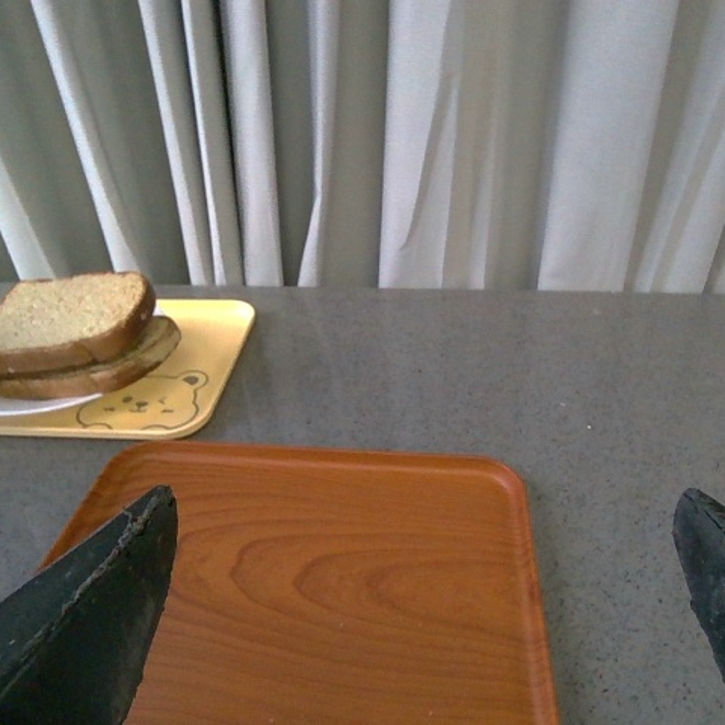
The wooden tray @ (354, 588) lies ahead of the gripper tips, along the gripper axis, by 17.5 cm.
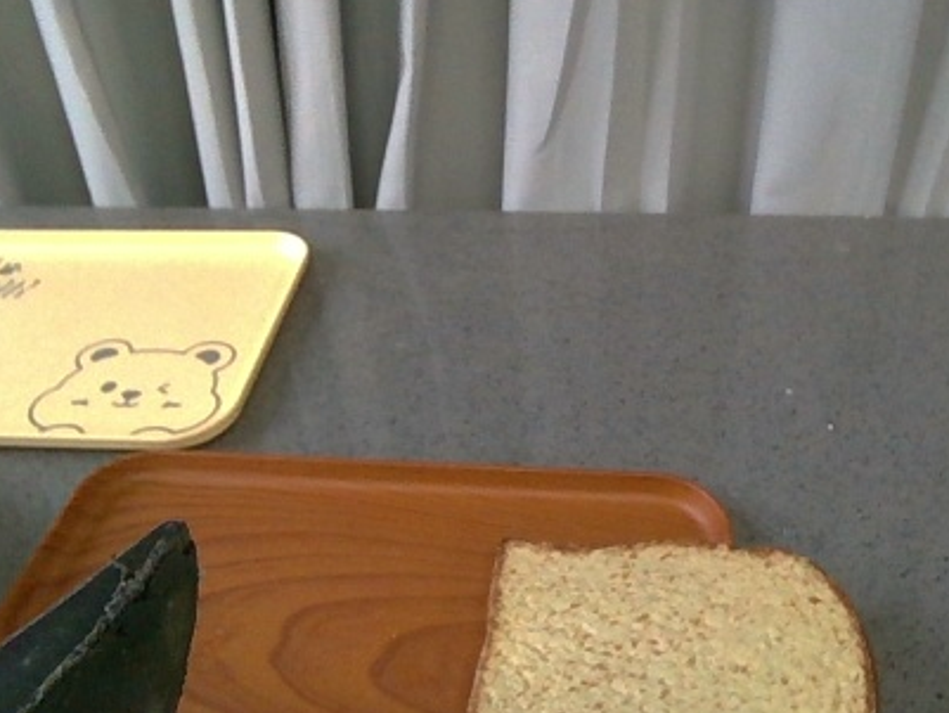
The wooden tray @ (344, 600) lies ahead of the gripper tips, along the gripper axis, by 21.8 cm.
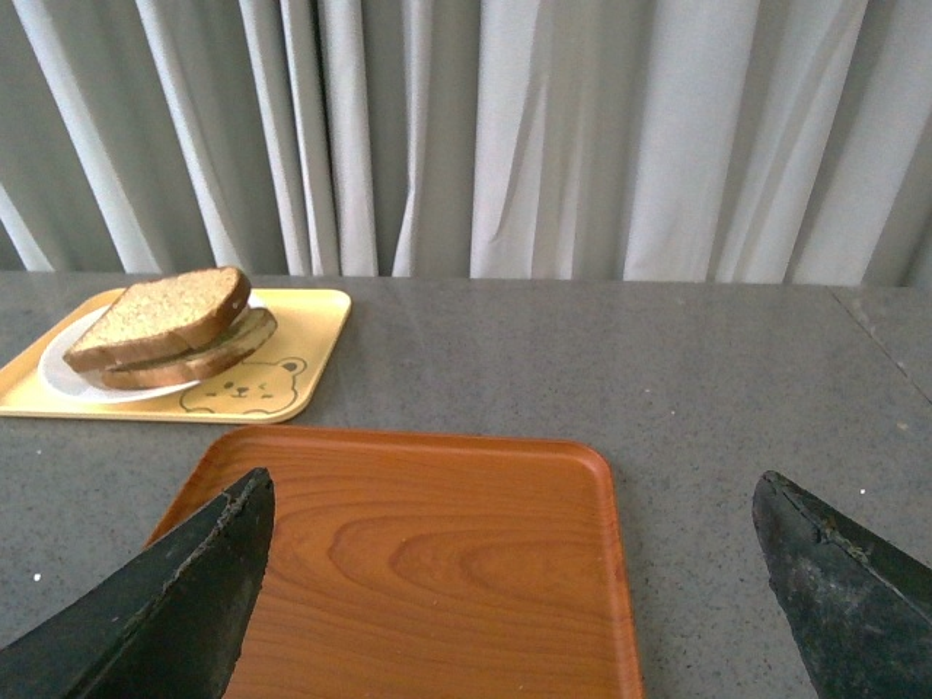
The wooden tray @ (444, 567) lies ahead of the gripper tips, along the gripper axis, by 17.6 cm.
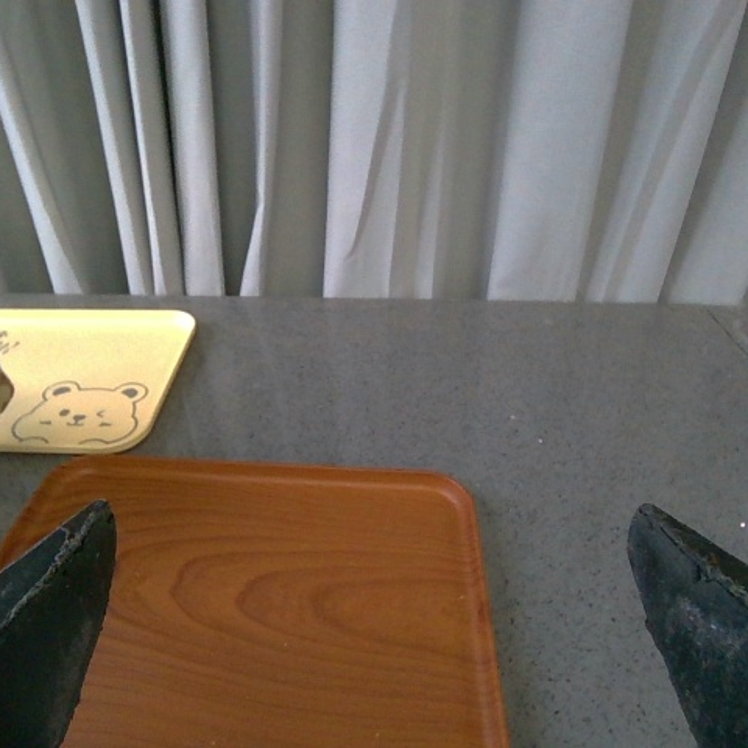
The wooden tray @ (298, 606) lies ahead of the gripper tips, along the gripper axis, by 17.5 cm.
